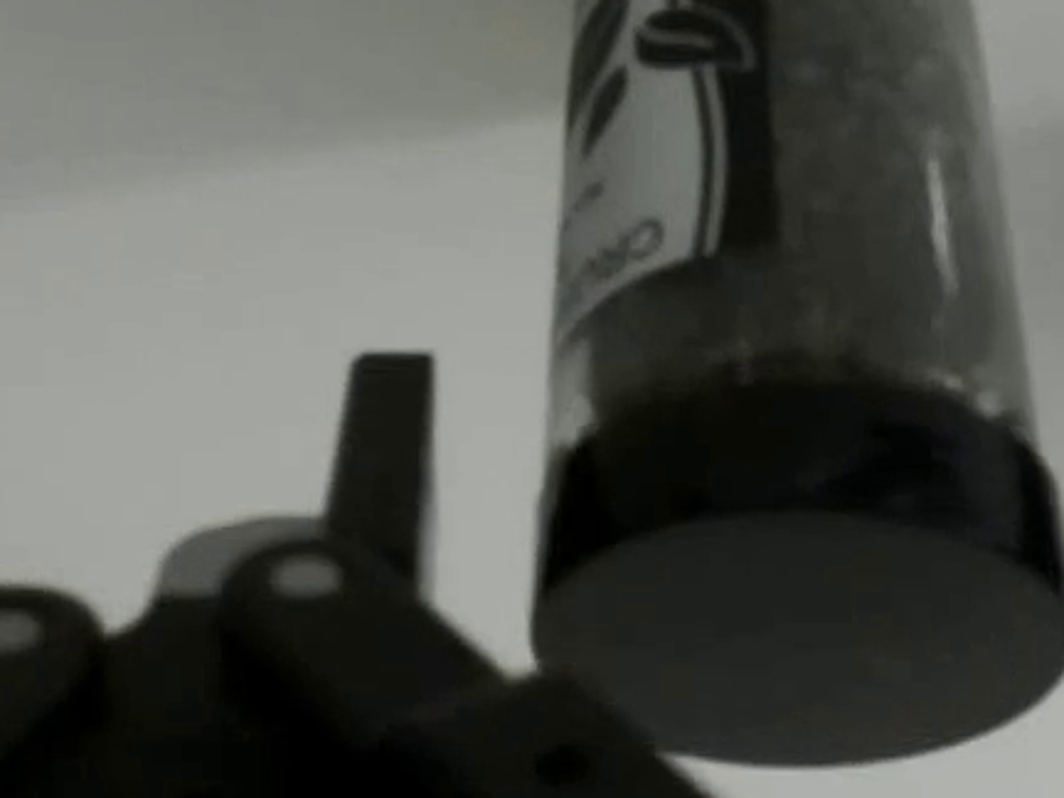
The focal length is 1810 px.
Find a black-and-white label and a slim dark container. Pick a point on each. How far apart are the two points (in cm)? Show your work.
Black-and-white label: pixel (695, 104), depth ≈ 16.4 cm
Slim dark container: pixel (801, 289), depth ≈ 14.8 cm
Gap in the image plane ≈ 1.8 cm
Depth gap = 16.4 - 14.8 = 1.6 cm
Distance = √(gap in the image plane² + depth gap²) = √(1.8² + 1.6²) = 2.4 cm
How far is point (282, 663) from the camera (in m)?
0.11
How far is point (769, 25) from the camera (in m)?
0.17
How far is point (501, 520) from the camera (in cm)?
30.2
